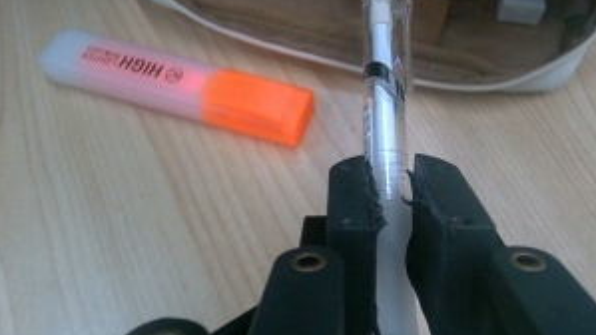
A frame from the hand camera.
> I'm about to grab the orange highlighter. How wide is it, in centimetres? Roughly is fine. Spell it out.
two centimetres
